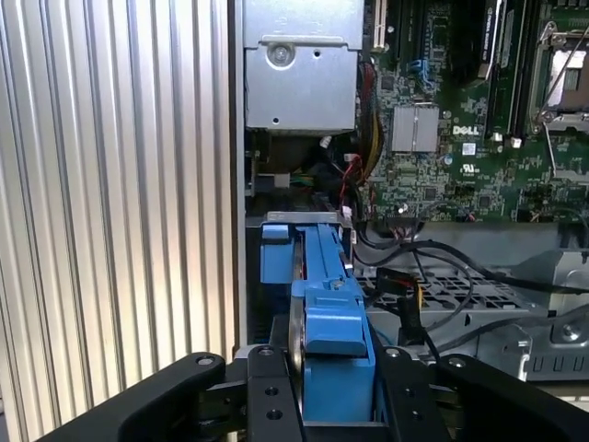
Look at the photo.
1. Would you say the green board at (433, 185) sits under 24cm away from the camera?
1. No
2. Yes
1
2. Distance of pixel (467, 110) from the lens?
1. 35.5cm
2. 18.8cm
1
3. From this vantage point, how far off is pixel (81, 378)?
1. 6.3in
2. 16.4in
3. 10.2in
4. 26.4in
2
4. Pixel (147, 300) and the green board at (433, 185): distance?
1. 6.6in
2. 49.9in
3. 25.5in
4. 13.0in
4
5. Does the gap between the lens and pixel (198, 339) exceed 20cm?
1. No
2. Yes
2
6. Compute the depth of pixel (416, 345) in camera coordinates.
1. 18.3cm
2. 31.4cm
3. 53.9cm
2
